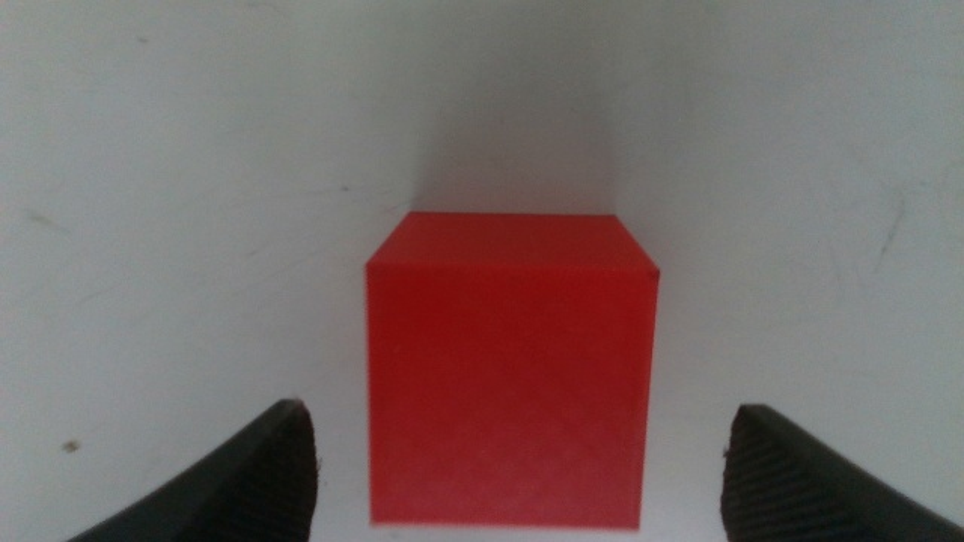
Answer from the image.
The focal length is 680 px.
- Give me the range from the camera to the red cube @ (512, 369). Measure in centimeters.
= 10.9
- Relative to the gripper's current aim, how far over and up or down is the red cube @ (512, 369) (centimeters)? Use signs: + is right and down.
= -0.1, -1.9
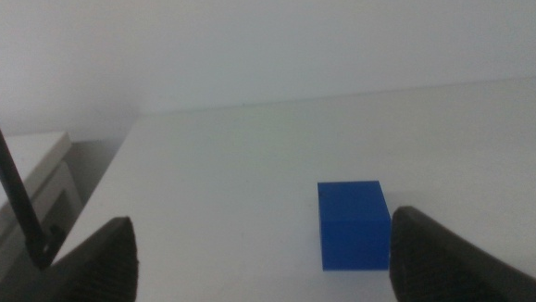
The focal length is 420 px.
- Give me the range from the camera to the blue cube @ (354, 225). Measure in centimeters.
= 30.6
